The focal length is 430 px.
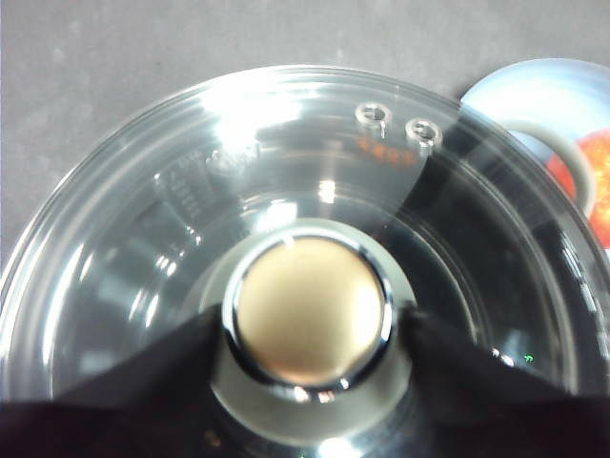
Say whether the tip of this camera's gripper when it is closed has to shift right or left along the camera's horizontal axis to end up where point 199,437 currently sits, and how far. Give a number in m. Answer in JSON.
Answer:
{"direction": "left", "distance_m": 0.032}

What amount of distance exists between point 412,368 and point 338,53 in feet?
1.049

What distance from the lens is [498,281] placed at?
0.200 metres

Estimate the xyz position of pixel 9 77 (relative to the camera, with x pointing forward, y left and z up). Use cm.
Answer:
(37.0, 25.9, 13.0)

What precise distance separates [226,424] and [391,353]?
5.2 cm

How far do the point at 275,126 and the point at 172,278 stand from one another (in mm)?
96

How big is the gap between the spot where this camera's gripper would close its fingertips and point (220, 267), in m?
0.035

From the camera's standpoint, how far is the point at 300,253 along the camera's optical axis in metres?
0.117

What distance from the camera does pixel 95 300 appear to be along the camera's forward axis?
0.201m

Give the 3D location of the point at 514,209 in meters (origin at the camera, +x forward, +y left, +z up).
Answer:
(0.192, -0.089, 0.009)

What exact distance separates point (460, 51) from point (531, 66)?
0.061 metres

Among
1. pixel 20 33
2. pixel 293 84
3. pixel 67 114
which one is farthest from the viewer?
pixel 20 33

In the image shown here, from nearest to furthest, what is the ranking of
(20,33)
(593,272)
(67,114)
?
1. (593,272)
2. (67,114)
3. (20,33)

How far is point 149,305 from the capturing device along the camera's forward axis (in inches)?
8.71

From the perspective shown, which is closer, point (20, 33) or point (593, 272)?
point (593, 272)

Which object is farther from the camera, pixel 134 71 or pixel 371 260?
pixel 134 71

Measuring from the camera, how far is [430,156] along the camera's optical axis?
0.202 meters

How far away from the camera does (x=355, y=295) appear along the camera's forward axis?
0.113 meters

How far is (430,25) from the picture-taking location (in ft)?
1.287

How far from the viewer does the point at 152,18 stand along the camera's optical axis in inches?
15.41

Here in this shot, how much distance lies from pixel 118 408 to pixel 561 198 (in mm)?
185

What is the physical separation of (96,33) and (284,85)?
27.5 centimetres

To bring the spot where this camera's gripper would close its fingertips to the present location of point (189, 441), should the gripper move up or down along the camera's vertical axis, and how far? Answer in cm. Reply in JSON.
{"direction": "down", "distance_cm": 2.6}

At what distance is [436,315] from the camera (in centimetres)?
21.7

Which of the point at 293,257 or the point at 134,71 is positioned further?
the point at 134,71

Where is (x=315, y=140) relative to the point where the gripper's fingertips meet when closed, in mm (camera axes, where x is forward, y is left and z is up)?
(79, -2, 70)

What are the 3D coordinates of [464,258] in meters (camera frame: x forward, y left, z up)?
(0.209, -0.074, -0.014)
